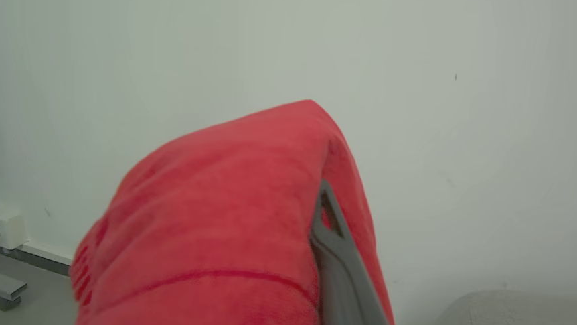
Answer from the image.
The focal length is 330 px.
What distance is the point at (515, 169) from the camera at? 481 millimetres, roughly.
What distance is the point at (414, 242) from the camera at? 570 millimetres, roughly.
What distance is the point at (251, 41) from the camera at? 529 millimetres, roughly.
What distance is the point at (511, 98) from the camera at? 449 millimetres, roughly.
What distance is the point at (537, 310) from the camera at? 380 millimetres, roughly.
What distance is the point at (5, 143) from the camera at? 775 millimetres, roughly.
